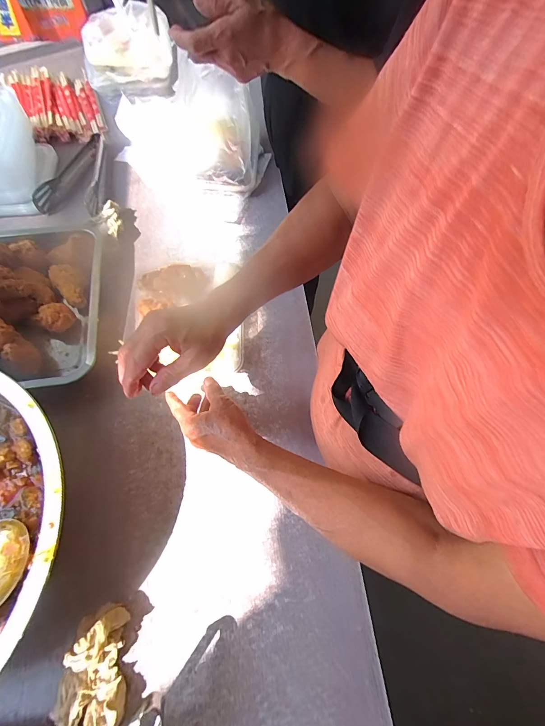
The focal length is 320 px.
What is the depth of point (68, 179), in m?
0.658
